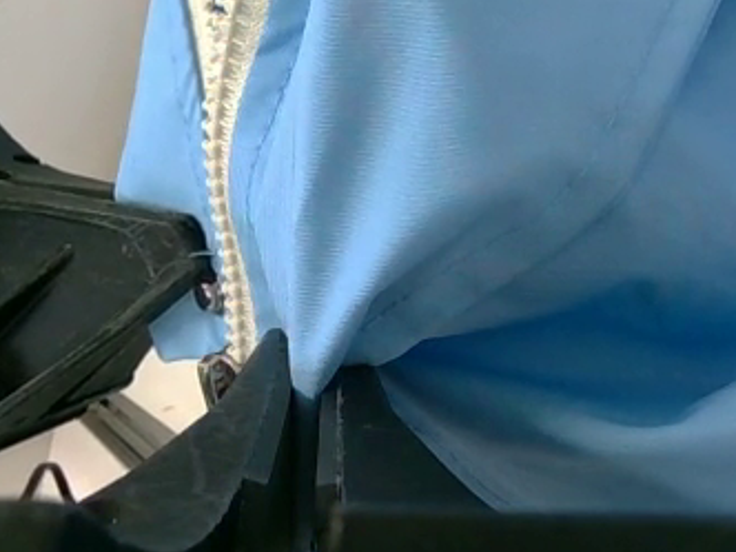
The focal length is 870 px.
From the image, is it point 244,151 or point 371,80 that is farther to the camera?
point 244,151

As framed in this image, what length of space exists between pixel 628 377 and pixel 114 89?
67.4cm

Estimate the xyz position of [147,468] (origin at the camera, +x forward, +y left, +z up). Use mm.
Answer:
(88, 22, -19)

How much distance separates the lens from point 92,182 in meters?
0.222

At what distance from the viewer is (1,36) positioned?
26.98 inches

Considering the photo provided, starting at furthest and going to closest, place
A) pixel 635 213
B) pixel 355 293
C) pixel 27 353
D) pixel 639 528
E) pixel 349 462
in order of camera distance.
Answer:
pixel 27 353 > pixel 635 213 > pixel 355 293 > pixel 349 462 > pixel 639 528

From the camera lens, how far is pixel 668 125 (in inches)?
5.54

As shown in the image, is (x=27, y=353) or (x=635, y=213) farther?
(x=27, y=353)

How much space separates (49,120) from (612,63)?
65.8 cm

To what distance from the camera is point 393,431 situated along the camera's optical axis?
9.9 centimetres

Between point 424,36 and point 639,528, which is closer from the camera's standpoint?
point 639,528

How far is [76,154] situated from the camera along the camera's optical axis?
2.380ft

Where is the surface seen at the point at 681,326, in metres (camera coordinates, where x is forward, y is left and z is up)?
(0.142, -0.051, -0.008)

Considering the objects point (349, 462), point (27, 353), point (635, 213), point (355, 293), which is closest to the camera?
point (349, 462)

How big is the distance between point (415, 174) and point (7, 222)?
130 millimetres

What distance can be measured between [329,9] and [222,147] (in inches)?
1.37

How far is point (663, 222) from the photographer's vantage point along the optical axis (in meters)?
0.138

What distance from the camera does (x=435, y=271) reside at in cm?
12.0

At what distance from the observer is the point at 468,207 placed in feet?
0.378

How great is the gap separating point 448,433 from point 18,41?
0.672m

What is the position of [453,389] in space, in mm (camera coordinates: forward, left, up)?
(135, -13, -17)

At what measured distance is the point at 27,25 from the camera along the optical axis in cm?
69.5

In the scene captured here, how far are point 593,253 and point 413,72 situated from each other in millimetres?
41
